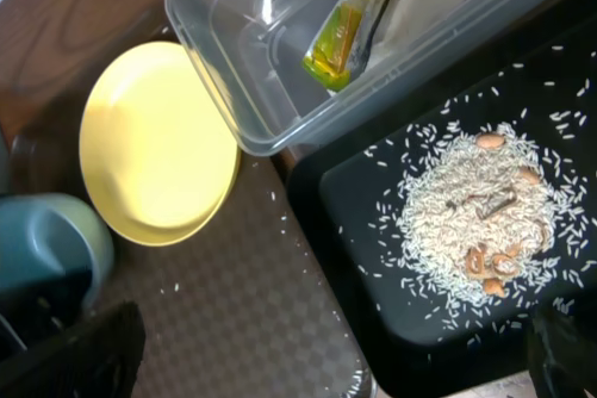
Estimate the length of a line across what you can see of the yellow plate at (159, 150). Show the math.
Physical span ≈ 18.1 cm
Opposite edges: (107, 69), (197, 230)
Apparent span = √((197 - 107)² + (230 - 69)²) = 184 px
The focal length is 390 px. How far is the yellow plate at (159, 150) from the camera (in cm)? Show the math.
Distance = focal length × physical span / apparent span = 390 × 18.1 / 184 = 38.4 cm
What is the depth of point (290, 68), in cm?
31.7
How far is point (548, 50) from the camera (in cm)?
25.4
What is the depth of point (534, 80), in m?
0.26
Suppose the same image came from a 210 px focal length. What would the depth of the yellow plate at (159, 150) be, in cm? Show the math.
Distance = focal length × physical span / apparent span = 210 × 18.1 / 184 = 20.7 cm
